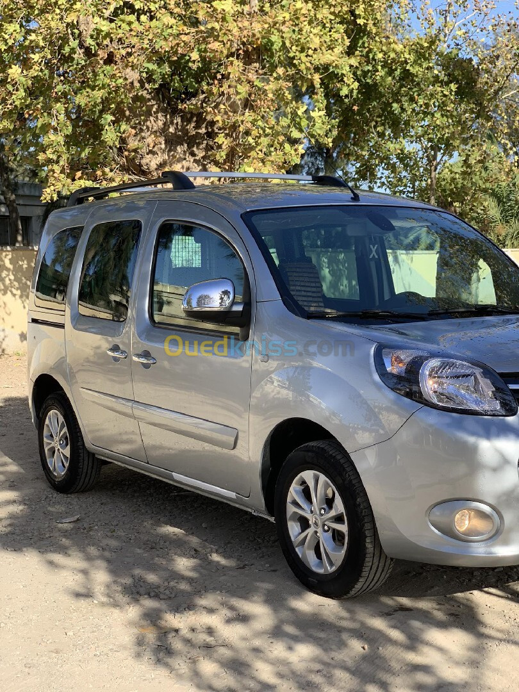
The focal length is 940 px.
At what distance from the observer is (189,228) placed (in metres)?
5.21

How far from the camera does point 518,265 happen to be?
562 cm

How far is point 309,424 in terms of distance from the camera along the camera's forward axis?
4395 millimetres

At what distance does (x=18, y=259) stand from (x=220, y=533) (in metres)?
10.9

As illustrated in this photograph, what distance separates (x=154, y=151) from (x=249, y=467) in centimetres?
994

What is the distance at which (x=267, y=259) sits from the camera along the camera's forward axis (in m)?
4.69

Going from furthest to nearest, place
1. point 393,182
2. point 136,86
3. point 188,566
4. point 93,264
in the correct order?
point 393,182 > point 136,86 > point 93,264 > point 188,566

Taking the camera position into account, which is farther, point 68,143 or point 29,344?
point 68,143

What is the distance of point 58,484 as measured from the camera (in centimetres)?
653

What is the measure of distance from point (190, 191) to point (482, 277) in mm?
1726

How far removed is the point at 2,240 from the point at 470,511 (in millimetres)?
38854

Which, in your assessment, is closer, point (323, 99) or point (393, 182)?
point (323, 99)

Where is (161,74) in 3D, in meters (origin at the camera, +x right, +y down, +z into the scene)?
(-1.36, -3.76, 12.99)

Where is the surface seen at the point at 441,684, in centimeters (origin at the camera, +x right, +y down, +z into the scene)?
(68, 126, 347)

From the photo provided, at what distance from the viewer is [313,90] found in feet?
56.7

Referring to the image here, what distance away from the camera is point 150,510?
238 inches

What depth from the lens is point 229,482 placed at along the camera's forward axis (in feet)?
15.9

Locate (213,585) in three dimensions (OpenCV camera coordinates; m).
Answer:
(-0.22, 1.17, 4.58)

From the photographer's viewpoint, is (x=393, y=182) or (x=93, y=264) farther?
(x=393, y=182)

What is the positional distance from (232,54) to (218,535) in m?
9.19

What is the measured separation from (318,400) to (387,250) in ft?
4.26

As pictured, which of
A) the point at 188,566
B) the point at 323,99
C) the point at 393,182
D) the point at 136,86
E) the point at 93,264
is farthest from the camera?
the point at 393,182

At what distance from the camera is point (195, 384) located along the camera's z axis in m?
4.93
